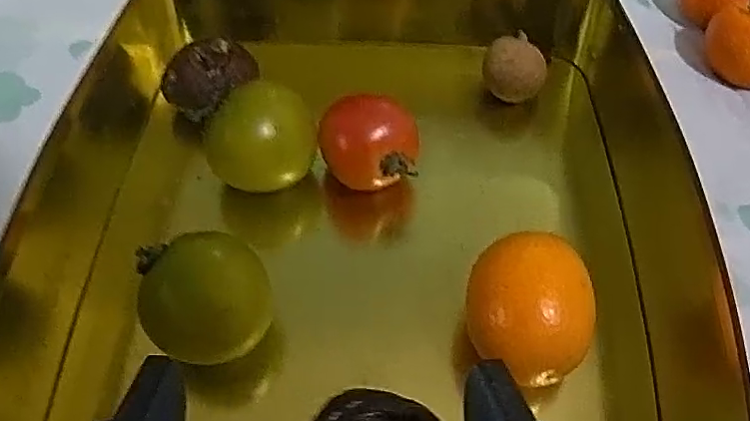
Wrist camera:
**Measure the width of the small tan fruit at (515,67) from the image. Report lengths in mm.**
~25 millimetres

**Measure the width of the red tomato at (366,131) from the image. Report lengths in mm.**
~31 millimetres

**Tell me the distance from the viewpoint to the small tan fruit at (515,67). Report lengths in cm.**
~21.3 centimetres

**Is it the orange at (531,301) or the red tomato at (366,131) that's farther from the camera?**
the red tomato

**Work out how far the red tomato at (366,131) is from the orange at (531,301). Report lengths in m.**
~0.075 metres

